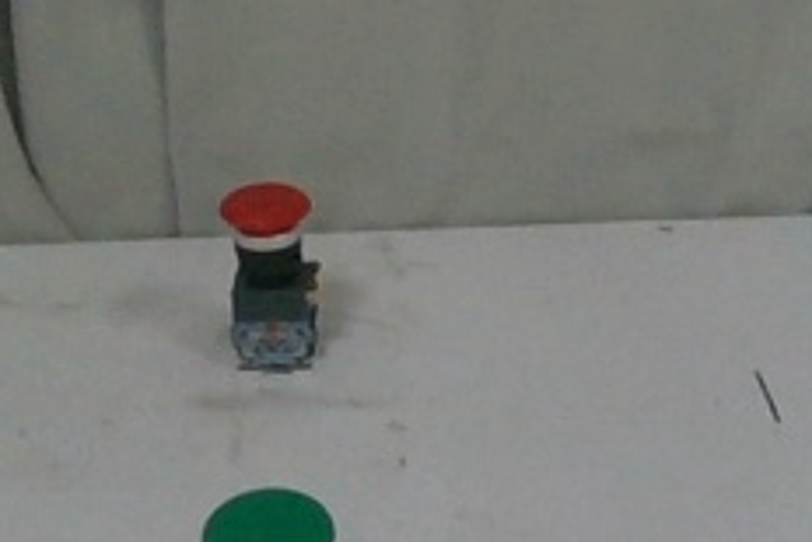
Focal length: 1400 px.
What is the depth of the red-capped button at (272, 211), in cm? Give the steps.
Physical span ≈ 3.7 cm
Edges: (222, 211), (309, 211)
Apparent span = 309 - 222 = 87 px
Distance = focal length * physical span / apparent span = 1400 * 3.7 / 87 = 59.5 cm
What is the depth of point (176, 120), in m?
0.671
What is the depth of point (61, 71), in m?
0.653
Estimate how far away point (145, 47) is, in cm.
64.8
